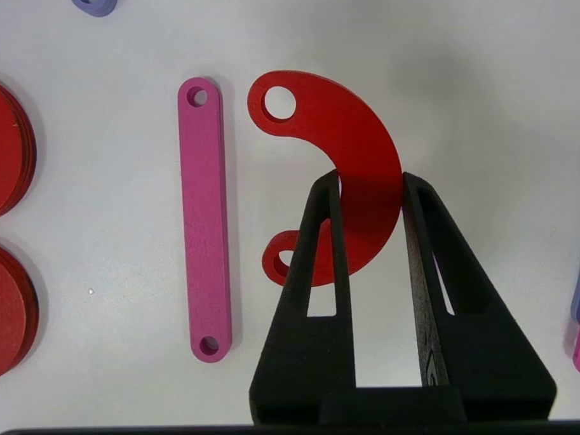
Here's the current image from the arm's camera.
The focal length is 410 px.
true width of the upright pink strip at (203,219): 2.0 cm.
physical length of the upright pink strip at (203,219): 12.9 cm.
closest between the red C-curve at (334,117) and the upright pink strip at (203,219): The red C-curve.
